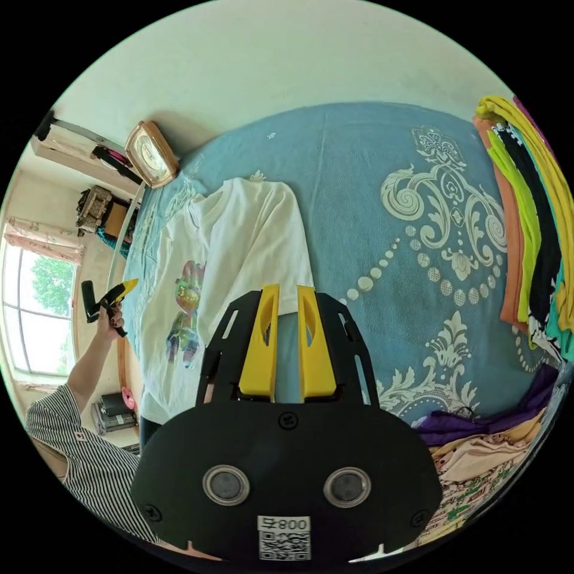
Question: Camera-wise, pixel 299,186 or pixel 161,240, which is closer?
Answer: Pixel 299,186.

Question: Let me know whether pixel 256,254 is farther from the camera than 30 centimeters.
Answer: Yes.

Question: Could you tell me how far apart pixel 174,192 and pixel 299,186 really are? No need to be exact.
Answer: 83 centimeters.

Question: how much behind pixel 314,174 is pixel 174,192
No need to be exact.
Answer: 38 centimeters.

